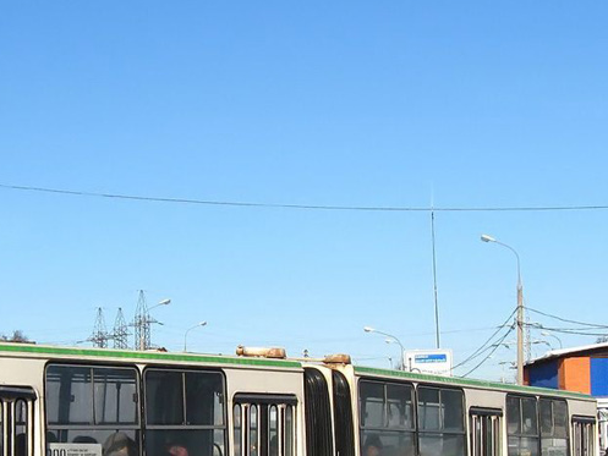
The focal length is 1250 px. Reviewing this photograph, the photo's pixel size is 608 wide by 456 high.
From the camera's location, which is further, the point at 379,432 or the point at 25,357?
the point at 379,432

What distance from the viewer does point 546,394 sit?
1932cm

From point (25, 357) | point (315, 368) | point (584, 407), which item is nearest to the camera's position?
point (25, 357)

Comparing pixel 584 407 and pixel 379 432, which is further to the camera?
pixel 584 407

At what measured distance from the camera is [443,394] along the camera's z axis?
16308mm

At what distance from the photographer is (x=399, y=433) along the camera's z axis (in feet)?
50.1

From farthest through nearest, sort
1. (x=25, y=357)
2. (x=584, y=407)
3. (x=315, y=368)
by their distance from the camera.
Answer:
(x=584, y=407) → (x=315, y=368) → (x=25, y=357)

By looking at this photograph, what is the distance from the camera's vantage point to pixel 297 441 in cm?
1345

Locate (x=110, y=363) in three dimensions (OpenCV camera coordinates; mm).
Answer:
(-1735, 1221, 11098)

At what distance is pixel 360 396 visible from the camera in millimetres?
14529

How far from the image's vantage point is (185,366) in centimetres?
1196

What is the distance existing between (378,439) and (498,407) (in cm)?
335

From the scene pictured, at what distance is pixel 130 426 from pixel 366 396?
4184 mm

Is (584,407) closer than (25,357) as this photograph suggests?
No

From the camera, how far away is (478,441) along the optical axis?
17031 mm

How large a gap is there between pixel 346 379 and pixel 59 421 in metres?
4.78

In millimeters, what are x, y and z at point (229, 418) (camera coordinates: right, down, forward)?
(-744, 1913, 12429)

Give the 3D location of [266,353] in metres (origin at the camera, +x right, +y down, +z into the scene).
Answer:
(-0.42, 1.40, 13.81)

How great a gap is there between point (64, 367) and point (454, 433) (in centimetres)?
726

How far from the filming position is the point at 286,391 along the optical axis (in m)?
13.3

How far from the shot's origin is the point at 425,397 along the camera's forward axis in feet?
52.2

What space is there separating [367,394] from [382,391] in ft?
1.14

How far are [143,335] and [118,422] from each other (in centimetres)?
4986
